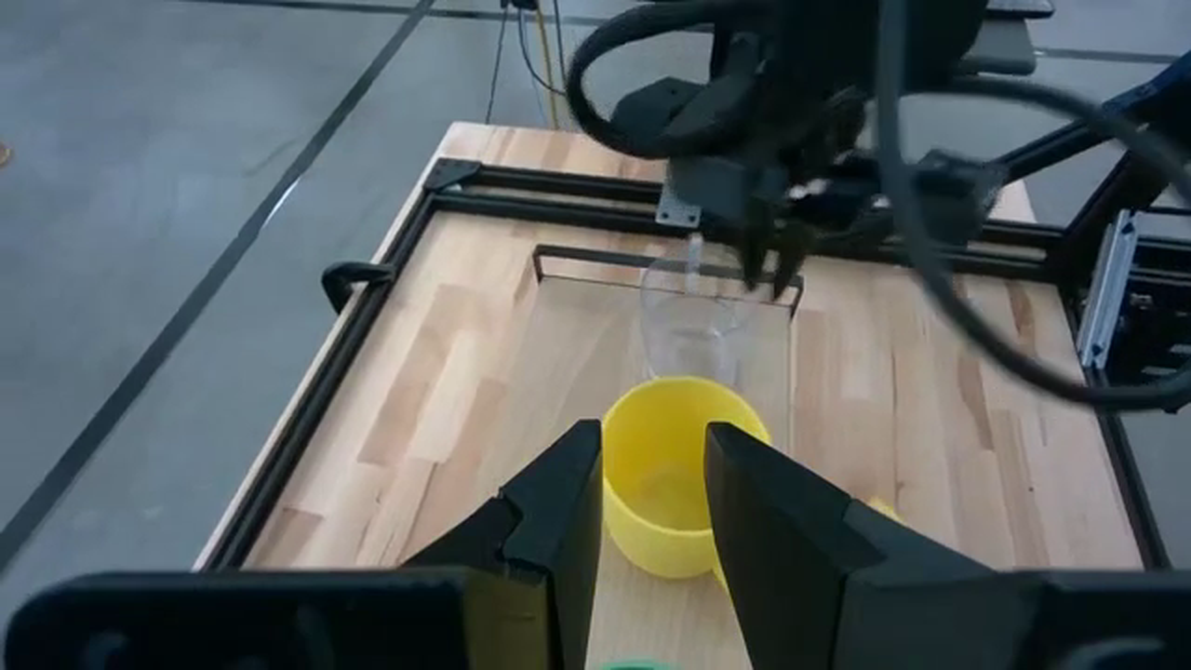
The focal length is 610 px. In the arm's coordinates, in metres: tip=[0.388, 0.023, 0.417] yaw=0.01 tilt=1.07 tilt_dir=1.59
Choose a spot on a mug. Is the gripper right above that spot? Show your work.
Mug: pixel (680, 464)
Going straight down, the gripper lands: below the picture
Error right in the picture ≈ 0.034 m
Error up in the picture ≈ 0.133 m
Picture right, in the arm's axes = (cos(yaw), sin(yaw)) = (cos(0.01), sin(0.01)) = (1.000, 0.010)
Picture up, in the arm's axes = (-sin(yaw), cos(yaw)) = (-0.010, 1.000)
Move = error right * picture right + error up * picture up = 0.034 * (1.000, 0.010) + 0.133 * (-0.010, 1.000) = (0.033, 0.133) m
Goal = tip + move = (0.388, 0.023) + (0.033, 0.133) = (0.421, 0.156) m
Length of the move = sqrt(0.033^2 + 0.133^2) = 0.137 m
Lined up (within 0.02 m)? 0.137 >= 0.02, so no
